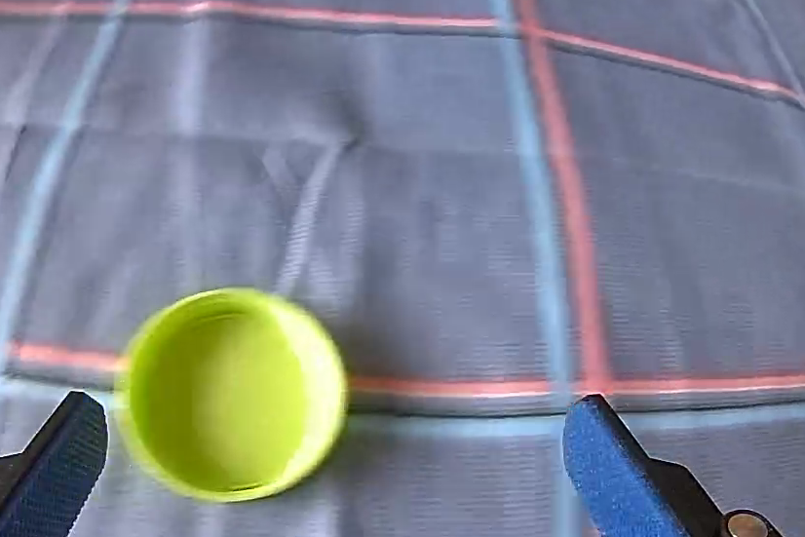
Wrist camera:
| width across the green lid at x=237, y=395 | 0.060 m |
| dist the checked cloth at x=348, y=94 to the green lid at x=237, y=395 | 0.113 m |
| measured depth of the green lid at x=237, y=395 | 0.153 m |
